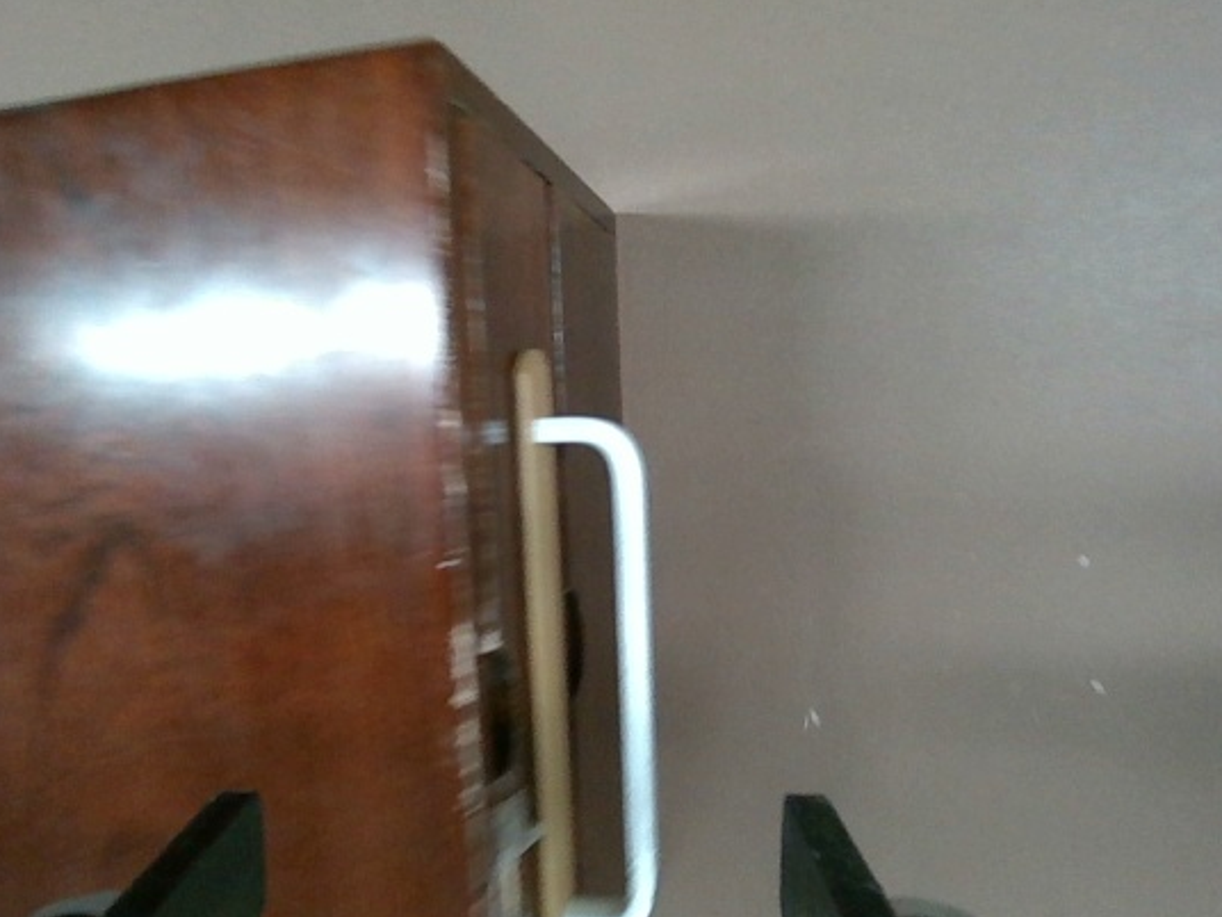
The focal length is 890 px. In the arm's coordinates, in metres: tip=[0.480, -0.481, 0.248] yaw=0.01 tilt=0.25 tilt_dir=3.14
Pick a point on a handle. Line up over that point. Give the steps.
Handle: pixel (628, 658)
Where the gripper would land: (630, 685)
Offset right in the picture: about -0.001 m
Offset up in the picture: about 0.008 m
Picture right, in the arm's axes = (cos(yaw), sin(yaw)) = (cos(0.01), sin(0.01)) = (1.000, 0.010)
Picture up, in the arm's axes = (-sin(yaw), cos(yaw)) = (-0.010, 1.000)
Move = offset right * picture right + offset up * picture up = -0.001 * (1.000, 0.010) + 0.008 * (-0.010, 1.000) = (-0.001, 0.008) m
Target = tip + move = (0.480, -0.481) + (-0.001, 0.008) = (0.479, -0.473) m
Length of the move = sqrt((-0.001)^2 + 0.008^2) = 0.008 m
Lined up before moving (within 0.02 m)? 0.008 < 0.02, so yes
